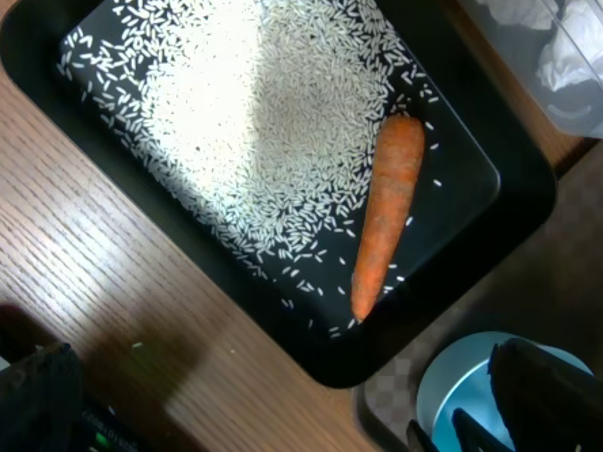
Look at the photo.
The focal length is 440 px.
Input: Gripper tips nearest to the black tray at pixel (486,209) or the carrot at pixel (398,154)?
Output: the carrot
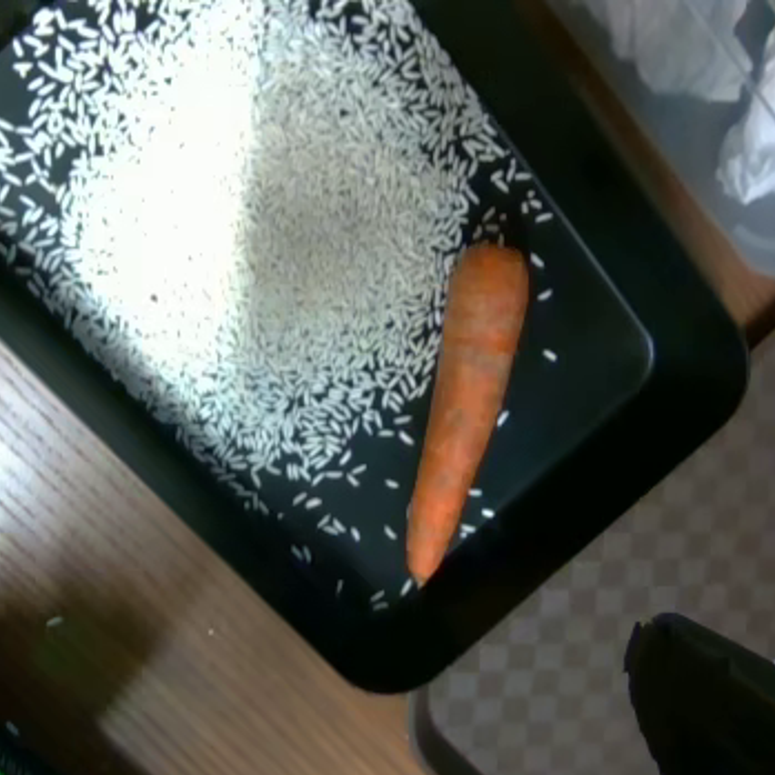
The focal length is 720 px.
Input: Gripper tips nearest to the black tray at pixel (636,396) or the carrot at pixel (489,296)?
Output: the carrot
